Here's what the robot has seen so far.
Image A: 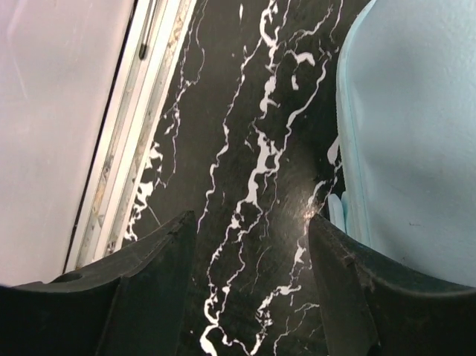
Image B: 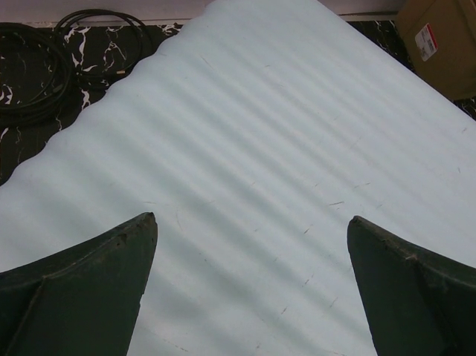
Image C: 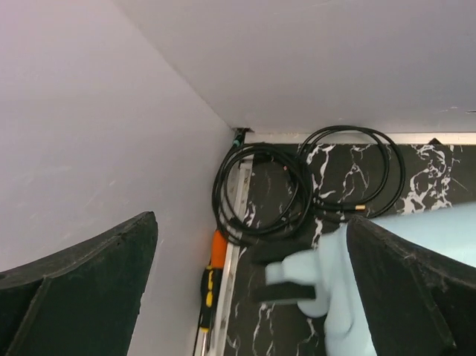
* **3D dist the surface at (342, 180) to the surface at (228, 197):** 18.1 cm
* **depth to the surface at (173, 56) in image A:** 27.6 cm
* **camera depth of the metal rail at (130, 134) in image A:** 32.1 cm
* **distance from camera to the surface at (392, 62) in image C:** 34.7 cm
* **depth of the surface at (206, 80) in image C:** 44.0 cm
